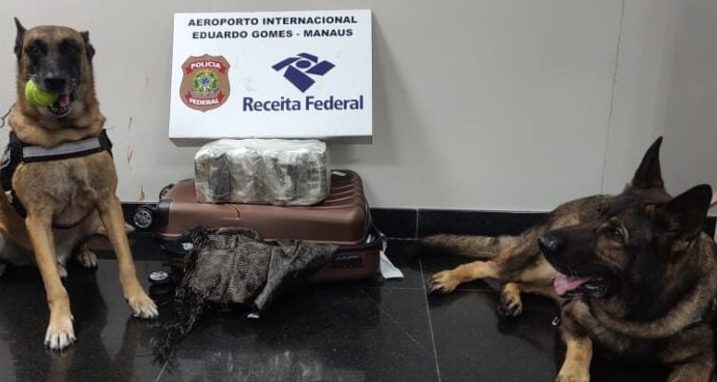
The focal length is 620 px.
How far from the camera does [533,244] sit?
2671 mm

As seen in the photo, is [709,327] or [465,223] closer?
[709,327]

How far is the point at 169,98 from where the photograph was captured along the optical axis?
3.35 m

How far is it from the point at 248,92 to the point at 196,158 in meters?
0.48

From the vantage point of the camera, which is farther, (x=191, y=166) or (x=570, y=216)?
(x=191, y=166)

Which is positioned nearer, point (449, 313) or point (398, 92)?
point (449, 313)

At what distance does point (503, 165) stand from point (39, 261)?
7.42 ft

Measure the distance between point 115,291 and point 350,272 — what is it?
1.06 m

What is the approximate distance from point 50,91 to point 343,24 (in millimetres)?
1438

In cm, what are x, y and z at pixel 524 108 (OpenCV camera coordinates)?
(86, -43, 326)

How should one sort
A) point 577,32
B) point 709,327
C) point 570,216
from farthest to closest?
point 577,32
point 570,216
point 709,327

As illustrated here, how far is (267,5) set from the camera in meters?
3.22

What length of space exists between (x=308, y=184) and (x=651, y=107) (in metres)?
1.80

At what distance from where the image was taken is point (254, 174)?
288cm

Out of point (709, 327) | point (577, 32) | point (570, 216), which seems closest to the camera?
point (709, 327)

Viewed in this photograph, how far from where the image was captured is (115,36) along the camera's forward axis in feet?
10.7

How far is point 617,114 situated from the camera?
3.23 meters

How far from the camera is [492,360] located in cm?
225

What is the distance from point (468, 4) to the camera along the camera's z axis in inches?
125

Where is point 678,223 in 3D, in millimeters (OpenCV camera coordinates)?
(921, 93, 1804)

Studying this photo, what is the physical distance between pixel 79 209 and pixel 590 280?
6.53ft

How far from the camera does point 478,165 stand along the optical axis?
3.36 m

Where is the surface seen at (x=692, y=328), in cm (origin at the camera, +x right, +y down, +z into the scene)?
(107, 44, 200)
